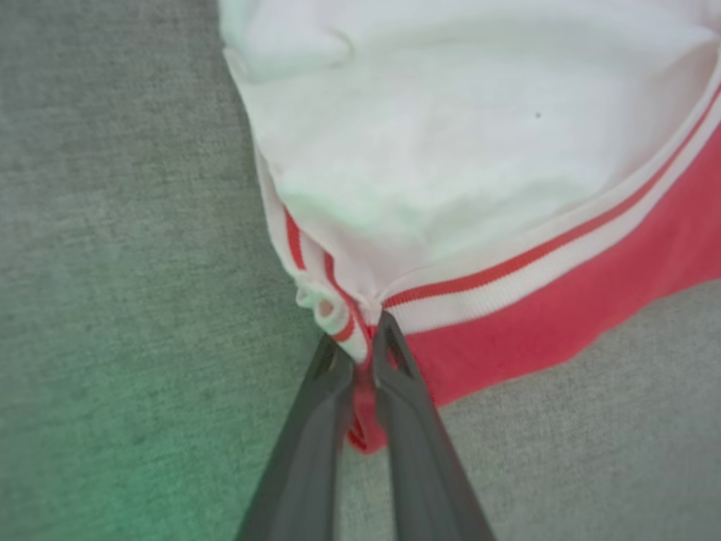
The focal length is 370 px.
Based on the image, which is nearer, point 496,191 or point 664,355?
point 496,191

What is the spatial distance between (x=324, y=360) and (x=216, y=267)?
32 millimetres

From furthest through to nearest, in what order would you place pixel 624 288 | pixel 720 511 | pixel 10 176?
1. pixel 720 511
2. pixel 624 288
3. pixel 10 176

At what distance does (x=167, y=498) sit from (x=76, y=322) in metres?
0.047

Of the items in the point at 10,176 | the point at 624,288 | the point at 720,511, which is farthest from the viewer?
the point at 720,511

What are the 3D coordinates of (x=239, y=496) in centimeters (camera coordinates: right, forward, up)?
(-3.0, 9.3, -5.7)

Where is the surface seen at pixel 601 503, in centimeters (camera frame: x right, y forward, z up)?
(8.5, 12.6, -8.3)

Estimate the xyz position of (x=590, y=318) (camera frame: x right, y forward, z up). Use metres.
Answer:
(0.063, 0.099, -0.013)

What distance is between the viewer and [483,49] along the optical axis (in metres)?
0.082

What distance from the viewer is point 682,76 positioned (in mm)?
94

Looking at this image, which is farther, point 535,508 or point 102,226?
point 535,508

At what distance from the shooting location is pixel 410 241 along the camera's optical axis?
0.083 metres

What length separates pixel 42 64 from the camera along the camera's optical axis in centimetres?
7.2

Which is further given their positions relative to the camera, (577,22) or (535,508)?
(535,508)

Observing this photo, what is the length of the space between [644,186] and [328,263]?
0.088 m

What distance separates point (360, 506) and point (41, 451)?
0.255ft

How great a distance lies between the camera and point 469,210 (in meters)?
0.085

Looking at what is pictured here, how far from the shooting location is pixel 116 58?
75 mm

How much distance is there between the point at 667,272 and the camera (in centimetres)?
10.3

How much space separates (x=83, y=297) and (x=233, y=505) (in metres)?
0.061

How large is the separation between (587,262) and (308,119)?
79 mm

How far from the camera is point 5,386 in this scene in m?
0.077

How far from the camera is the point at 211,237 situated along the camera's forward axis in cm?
8.3
